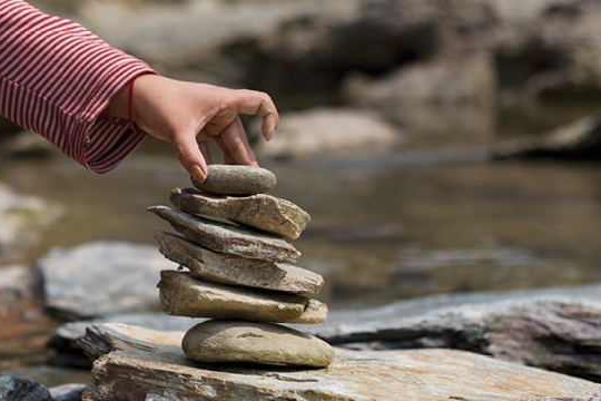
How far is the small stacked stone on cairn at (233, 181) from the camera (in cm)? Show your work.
Edge pixels: (190, 178), (276, 181)
True size ~ 22.1 cm
Size in pixels = sqrt((276 - 190)**2 + (181 - 178)**2) = 86 px
Focal length ~ 850 px
Depth = focal length * true size / size in pixels = 850 * 22.1 / 86 = 218.4 cm
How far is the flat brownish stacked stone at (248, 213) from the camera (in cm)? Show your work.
Edge pixels: (171, 190), (307, 225)
True size ~ 36.8 cm
Size in pixels = sqrt((307 - 171)**2 + (225 - 190)**2) = 140 px
Depth = focal length * true size / size in pixels = 850 * 36.8 / 140 = 223.4 cm
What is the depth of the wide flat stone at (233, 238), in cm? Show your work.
Edge pixels: (148, 210), (298, 250)
True size ~ 40.3 cm
Size in pixels = sqrt((298 - 148)**2 + (250 - 210)**2) = 155 px
Depth = focal length * true size / size in pixels = 850 * 40.3 / 155 = 221.0 cm
